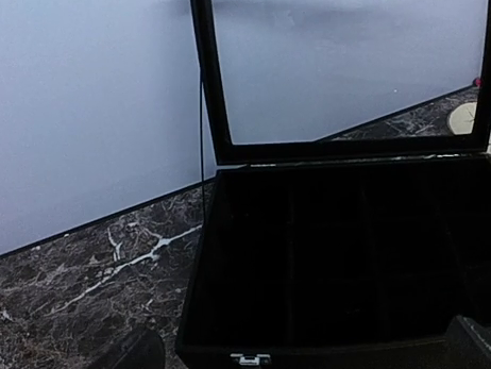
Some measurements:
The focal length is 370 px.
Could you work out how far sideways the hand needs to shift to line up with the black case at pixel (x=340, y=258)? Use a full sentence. The TCP must translate sideways to align with the black case at pixel (x=340, y=258), by 0.046 m to the right.
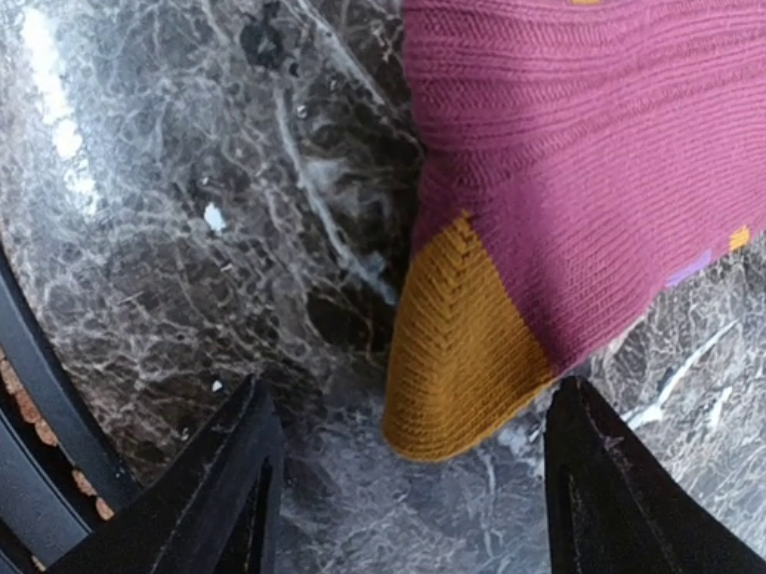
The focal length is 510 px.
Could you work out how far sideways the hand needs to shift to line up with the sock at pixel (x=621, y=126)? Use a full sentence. The TCP must translate sideways to align with the sock at pixel (x=621, y=126), by 0.043 m to the right.
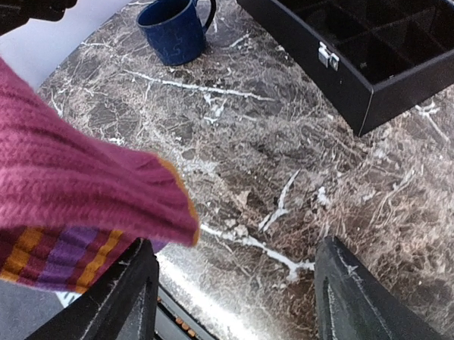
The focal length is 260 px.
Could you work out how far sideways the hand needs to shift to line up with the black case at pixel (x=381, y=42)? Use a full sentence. The TCP must translate sideways to align with the black case at pixel (x=381, y=42), by 0.164 m to the right.
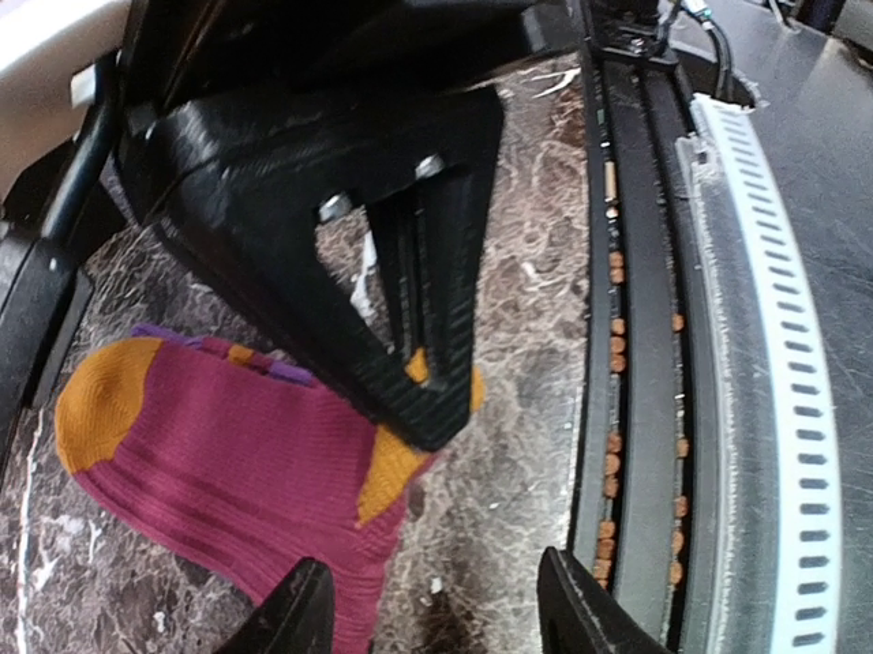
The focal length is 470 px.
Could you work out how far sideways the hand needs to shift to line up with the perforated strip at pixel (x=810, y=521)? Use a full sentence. The TCP must translate sideways to align with the perforated strip at pixel (x=810, y=521), by 0.154 m to the right.
